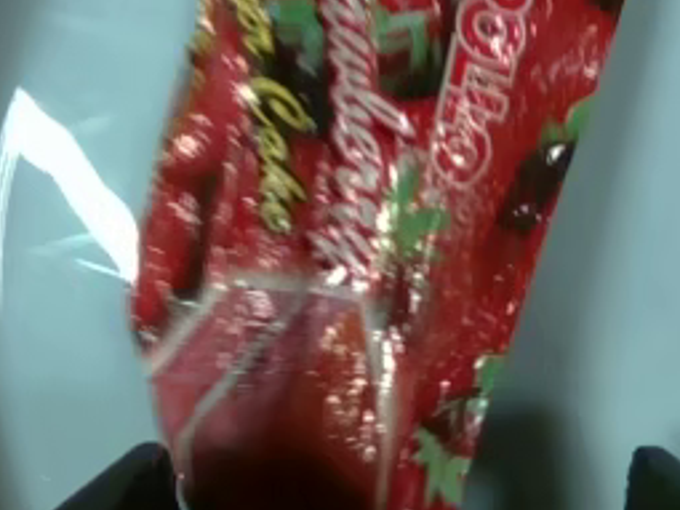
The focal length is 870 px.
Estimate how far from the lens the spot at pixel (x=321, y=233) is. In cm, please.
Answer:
~10.1 centimetres.
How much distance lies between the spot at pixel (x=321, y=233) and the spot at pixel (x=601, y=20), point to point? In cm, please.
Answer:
~4.2 centimetres.
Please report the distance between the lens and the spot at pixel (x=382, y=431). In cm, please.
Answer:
~10.0 centimetres.
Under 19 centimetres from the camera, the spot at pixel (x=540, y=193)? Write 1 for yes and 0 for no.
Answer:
1
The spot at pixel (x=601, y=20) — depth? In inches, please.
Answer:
~3.9 inches.
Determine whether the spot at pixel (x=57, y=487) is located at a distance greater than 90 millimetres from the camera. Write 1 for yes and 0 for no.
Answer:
1
